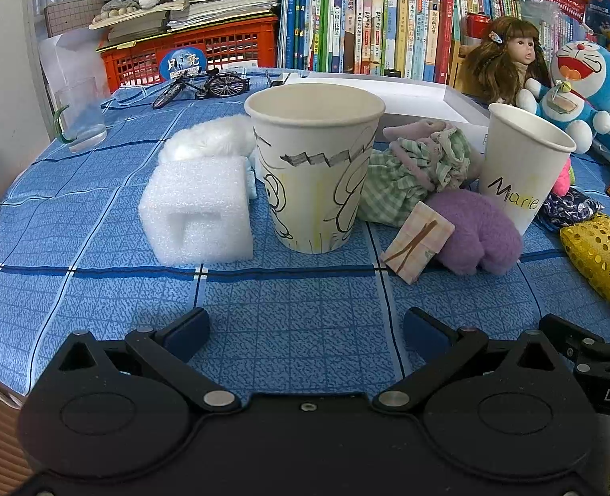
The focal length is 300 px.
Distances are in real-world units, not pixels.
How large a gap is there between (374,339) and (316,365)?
33mm

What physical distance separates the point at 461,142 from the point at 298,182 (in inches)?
4.67

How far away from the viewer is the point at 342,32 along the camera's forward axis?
18.80 inches

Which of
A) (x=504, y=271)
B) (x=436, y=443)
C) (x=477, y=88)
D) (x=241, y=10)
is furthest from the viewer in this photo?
(x=477, y=88)

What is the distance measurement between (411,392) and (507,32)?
0.641 m

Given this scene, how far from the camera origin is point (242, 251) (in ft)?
0.578

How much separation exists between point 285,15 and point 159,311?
1.816ft

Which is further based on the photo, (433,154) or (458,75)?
(458,75)

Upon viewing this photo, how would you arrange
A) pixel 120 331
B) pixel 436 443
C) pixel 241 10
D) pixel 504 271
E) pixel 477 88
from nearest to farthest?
pixel 436 443 < pixel 120 331 < pixel 504 271 < pixel 241 10 < pixel 477 88

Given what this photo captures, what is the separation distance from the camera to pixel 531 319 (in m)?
0.144

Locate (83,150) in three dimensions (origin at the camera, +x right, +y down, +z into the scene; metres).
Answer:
(-0.316, -0.135, 0.322)

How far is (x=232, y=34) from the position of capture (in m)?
0.437

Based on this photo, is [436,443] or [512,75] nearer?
[436,443]

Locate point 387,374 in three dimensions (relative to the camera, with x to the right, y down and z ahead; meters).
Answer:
(0.039, 0.061, 0.130)

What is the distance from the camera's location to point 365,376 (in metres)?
0.130

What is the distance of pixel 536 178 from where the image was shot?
0.153 metres

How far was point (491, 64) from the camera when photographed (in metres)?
0.414

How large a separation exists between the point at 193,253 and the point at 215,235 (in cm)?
2.0

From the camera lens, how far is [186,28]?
0.410m

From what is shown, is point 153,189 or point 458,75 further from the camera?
point 458,75

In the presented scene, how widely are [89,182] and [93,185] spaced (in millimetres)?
16

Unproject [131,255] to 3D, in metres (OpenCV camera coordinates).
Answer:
(-0.120, 0.006, 0.182)

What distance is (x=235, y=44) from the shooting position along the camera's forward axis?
1.483 ft
